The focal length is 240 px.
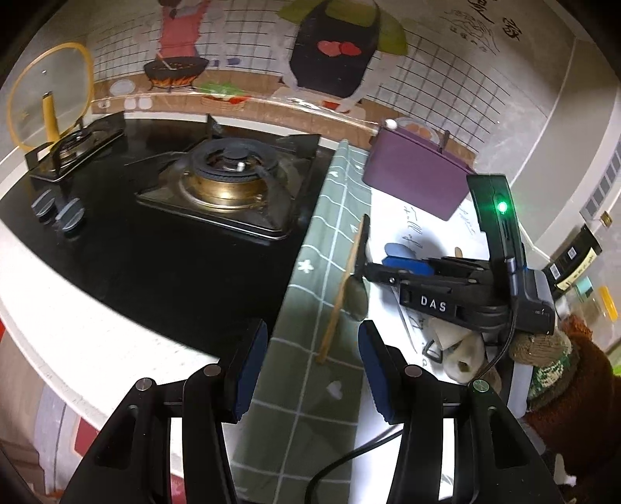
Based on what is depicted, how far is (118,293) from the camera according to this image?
0.526 feet

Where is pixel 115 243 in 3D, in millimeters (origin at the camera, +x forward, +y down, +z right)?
(188, -20, -204)

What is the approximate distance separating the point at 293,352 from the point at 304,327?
0.076 ft

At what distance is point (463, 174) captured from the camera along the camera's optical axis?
313 millimetres

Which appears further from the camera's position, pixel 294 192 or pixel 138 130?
pixel 138 130

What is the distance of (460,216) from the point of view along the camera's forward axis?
16.71 inches

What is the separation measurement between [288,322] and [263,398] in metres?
0.061

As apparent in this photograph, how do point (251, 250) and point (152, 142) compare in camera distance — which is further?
point (152, 142)

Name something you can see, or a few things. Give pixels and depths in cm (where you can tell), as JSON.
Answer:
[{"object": "chopstick", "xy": [342, 291], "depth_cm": 22.1}, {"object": "gas stove", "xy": [225, 182], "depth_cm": 24.8}, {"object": "glass lid", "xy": [51, 105]}]

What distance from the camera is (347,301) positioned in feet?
0.712

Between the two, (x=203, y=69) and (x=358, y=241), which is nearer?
(x=358, y=241)

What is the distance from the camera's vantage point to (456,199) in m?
0.348

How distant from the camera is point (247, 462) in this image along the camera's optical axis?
0.109m

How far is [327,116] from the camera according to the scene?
44.9 cm

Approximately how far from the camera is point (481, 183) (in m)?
0.118

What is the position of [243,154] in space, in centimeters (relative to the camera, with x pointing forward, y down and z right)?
(27.6, -13.9, -8.6)

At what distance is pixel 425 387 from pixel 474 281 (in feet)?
0.415

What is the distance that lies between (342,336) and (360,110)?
46.6 cm
